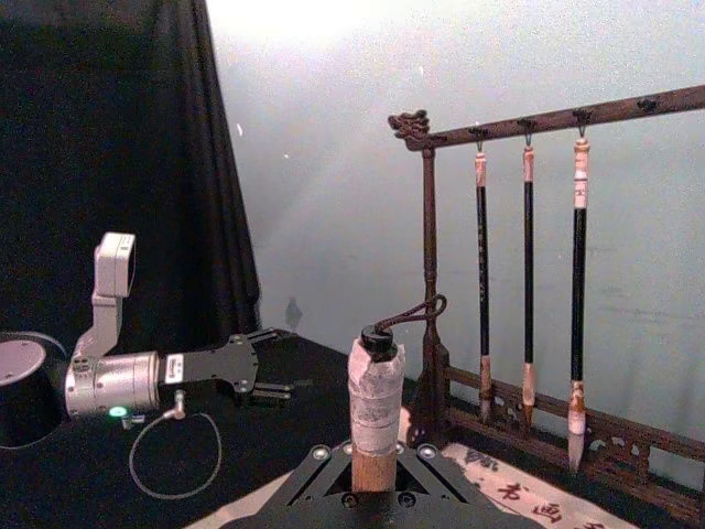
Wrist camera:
Input: If I'm looking through this camera, how far away is the surface at (123, 228)? Give it in millimetres. No need to be exact. Spell it out.
Output: Nine hundred eighteen millimetres
Input: Work out how far the surface at (243, 471) is from the camera's viewpoint. Give it in millimetres. No need to be exact. Spell it out.
Output: Four hundred eighty-eight millimetres
Input: How do the surface at (562, 117) and the surface at (105, 60) compare, which is closer to the camera?
Output: The surface at (562, 117)
